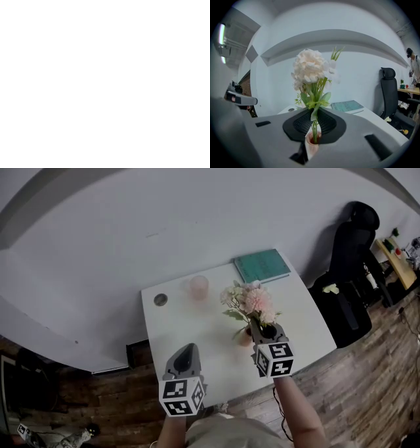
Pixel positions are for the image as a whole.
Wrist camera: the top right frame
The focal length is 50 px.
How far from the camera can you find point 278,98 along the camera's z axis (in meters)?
0.59

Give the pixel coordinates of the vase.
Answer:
[312, 144]

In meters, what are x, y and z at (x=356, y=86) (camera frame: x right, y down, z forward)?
(0.439, 0.037, 0.443)

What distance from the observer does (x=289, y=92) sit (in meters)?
0.55

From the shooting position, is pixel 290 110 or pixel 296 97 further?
pixel 296 97

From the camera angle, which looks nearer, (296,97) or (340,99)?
(340,99)

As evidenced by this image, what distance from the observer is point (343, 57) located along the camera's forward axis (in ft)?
1.50

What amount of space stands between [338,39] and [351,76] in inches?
17.86

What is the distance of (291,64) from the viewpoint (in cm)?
54.2

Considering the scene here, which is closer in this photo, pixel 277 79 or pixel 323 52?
pixel 323 52

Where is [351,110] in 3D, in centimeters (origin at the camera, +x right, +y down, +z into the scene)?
(27.3, 20.6, 29.5)

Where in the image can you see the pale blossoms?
(308, 67)

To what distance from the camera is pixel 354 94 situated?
44.8 centimetres

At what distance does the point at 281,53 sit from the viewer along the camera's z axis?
0.56m

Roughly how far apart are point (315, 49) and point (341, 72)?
0.38 m

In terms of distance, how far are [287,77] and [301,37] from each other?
1.549 feet

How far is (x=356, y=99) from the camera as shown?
0.44 meters

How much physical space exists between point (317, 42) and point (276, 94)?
0.87m

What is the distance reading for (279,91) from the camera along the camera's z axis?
0.58 meters
